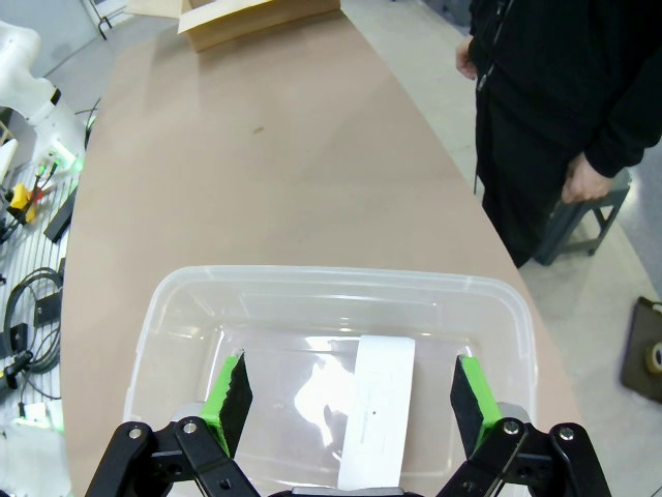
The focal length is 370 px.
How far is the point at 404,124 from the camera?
1.693 feet

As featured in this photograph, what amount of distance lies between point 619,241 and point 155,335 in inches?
66.86

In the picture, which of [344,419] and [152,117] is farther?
[152,117]

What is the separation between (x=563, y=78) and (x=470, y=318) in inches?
15.28

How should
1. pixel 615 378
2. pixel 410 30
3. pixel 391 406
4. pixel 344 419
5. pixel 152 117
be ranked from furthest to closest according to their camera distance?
pixel 410 30 > pixel 615 378 > pixel 152 117 > pixel 344 419 > pixel 391 406

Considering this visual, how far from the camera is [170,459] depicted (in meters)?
0.09

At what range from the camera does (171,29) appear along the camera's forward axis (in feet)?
2.71

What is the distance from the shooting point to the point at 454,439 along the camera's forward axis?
1.055ft

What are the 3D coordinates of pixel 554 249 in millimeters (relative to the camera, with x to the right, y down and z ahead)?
(804, -28, 1190)

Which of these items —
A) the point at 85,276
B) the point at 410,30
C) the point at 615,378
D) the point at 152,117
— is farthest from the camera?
the point at 410,30

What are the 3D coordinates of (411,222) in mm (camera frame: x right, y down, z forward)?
(94, -41, 438)

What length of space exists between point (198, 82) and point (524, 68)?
0.59 meters

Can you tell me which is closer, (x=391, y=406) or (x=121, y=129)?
(x=391, y=406)

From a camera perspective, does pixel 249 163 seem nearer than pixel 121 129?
Yes

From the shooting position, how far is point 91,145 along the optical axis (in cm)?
62.9

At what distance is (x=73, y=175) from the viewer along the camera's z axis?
812 mm

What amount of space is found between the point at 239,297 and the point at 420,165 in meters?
0.29

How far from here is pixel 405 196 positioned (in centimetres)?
45.5

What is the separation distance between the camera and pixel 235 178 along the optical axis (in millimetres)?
510

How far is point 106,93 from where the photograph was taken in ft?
2.38

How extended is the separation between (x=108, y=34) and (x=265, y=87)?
4.25m

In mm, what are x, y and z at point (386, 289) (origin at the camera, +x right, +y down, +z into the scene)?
(45, 27, 309)

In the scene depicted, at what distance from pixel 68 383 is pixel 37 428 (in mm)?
206
